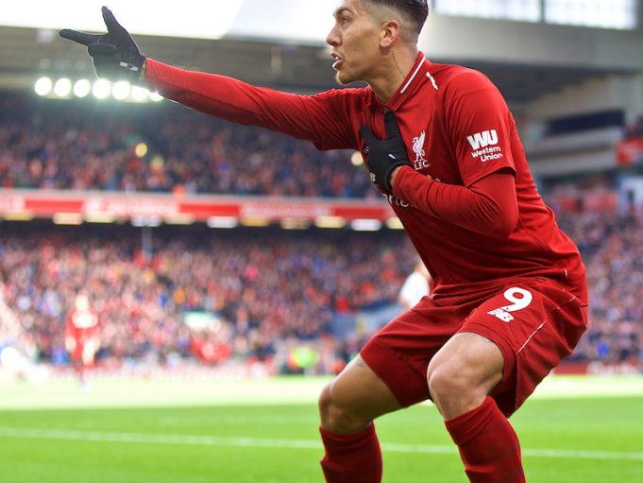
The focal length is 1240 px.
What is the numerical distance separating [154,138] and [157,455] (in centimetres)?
3837

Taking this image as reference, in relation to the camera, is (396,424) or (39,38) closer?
(396,424)

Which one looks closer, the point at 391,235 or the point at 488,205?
the point at 488,205

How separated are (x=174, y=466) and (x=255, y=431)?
4.32 meters

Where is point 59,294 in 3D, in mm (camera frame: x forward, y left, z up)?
(42253, 8979, -1806)

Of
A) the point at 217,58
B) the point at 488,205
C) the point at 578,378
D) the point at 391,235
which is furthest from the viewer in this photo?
the point at 391,235

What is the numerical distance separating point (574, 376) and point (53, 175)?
19.8m

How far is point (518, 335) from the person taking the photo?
14.7 feet

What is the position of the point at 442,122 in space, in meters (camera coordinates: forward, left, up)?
(4.58, -0.44, 0.44)

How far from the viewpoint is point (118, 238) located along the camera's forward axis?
1854 inches

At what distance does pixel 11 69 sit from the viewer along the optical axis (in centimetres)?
4480

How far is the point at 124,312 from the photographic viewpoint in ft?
140

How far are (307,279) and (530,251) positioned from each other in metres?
44.6

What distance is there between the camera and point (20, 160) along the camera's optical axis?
1777 inches

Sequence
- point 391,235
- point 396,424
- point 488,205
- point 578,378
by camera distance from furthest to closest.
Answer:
point 391,235 > point 578,378 > point 396,424 > point 488,205

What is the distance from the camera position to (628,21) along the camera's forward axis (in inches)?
2048

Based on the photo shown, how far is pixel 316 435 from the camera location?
13.8 meters

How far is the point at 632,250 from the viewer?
4509 centimetres

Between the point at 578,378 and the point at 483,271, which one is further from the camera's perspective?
the point at 578,378

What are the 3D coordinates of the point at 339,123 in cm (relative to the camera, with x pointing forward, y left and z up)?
(507, -7, 48)

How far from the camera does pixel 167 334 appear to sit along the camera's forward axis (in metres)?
42.5

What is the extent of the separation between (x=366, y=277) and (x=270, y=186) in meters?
5.46

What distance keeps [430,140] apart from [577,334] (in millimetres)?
947
